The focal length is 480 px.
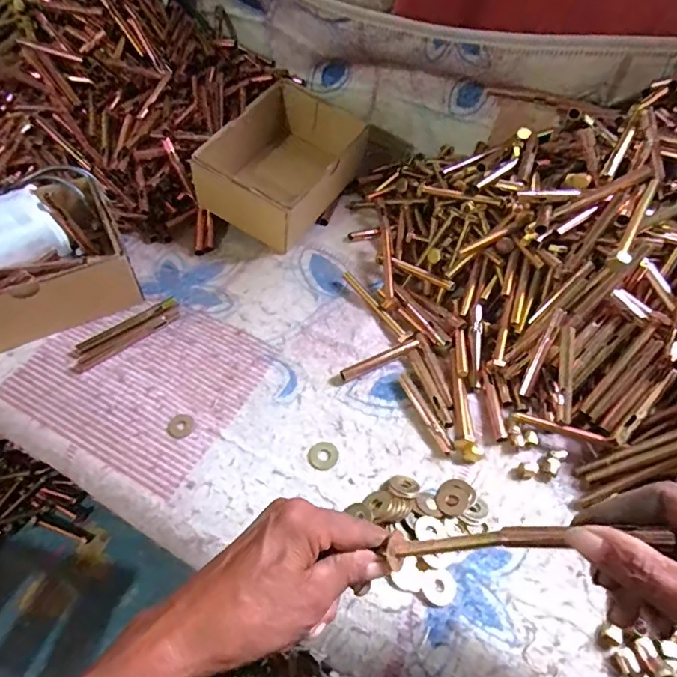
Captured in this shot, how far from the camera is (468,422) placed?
1.393 ft

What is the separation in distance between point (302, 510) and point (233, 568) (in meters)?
0.047

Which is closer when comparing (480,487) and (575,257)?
(480,487)

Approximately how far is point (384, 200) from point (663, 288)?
315mm

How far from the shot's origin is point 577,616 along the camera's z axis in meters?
0.337

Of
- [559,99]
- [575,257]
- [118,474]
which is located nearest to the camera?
[118,474]

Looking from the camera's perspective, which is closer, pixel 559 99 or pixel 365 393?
pixel 365 393

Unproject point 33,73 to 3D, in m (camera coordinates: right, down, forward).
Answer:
(-0.390, -0.339, 0.610)

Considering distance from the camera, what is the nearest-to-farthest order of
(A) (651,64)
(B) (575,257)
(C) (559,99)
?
(B) (575,257), (A) (651,64), (C) (559,99)

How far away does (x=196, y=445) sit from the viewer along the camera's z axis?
1.340 feet

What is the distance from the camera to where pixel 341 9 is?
0.577 m

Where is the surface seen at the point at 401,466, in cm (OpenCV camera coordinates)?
(5.4, 11.0, 40.7)

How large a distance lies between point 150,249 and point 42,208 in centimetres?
12.3

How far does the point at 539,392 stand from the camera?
0.445m

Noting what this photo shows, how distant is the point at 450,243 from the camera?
0.513 meters

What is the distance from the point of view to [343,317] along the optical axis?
0.507m

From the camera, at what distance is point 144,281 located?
0.524 m

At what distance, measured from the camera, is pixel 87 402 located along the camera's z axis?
16.68 inches

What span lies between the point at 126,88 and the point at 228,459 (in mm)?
517

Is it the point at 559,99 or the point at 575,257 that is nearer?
the point at 575,257

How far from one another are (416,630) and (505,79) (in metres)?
0.577

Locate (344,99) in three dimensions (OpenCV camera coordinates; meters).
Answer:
(0.009, -0.367, 0.732)

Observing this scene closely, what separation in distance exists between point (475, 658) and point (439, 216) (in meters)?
0.413
